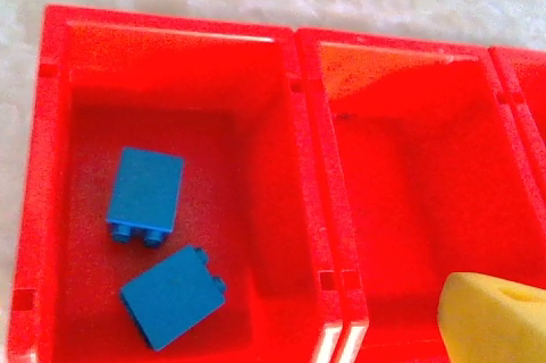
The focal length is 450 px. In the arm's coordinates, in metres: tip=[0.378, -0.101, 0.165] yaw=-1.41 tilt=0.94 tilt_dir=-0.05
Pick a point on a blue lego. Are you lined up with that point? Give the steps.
Blue lego: pixel (177, 292)
Going straight down, the gripper lands at: (142, 323)
Error right in the image ≈ 0.014 m
Error up in the image ≈ 0.014 m
Image right, in the arm's axes = (cos(yaw), sin(yaw)) = (cos(-1.41), sin(-1.41)) = (0.160, -0.987)
Image up, in the arm's axes = (-sin(yaw), cos(yaw)) = (0.987, 0.160)
Move = error right * image right + error up * image up = 0.014 * (0.160, -0.987) + 0.014 * (0.987, 0.160) = (0.016, -0.012) m
New position = tip + move = (0.378, -0.101) + (0.016, -0.012) = (0.394, -0.113) m
Length of the move = sqrt(0.016^2 + (-0.012)^2) = 0.02000 m
Lined up (within 0.02 m)? 0.02000 >= 0.02, so no
